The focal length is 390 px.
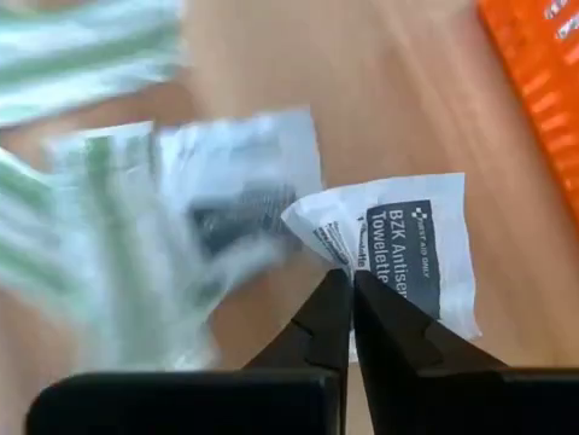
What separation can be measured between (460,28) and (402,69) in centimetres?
2.9

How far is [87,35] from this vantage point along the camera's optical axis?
13.7cm

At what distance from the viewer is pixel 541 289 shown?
0.444 ft

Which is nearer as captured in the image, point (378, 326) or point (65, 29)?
point (378, 326)

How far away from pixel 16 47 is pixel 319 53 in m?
0.102

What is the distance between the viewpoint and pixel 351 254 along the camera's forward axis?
0.108 metres

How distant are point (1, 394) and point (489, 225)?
0.170 meters

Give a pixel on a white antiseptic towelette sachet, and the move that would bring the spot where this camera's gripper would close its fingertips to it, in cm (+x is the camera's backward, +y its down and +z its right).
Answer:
(408, 247), offset (-0.3, -1.0, 1.6)

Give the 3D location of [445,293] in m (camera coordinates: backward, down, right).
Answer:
(-0.115, 0.023, 0.047)

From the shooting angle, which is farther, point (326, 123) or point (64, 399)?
point (326, 123)

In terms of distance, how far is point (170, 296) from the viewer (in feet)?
0.428

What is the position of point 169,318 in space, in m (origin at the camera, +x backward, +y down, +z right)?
(-0.130, 0.033, -0.039)

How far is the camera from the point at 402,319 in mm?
73

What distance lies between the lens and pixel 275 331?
0.431 ft

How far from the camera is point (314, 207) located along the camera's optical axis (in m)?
0.107

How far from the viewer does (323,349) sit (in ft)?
0.205

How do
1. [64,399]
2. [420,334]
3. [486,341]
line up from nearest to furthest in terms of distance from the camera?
[64,399], [420,334], [486,341]

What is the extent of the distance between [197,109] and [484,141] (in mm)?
104
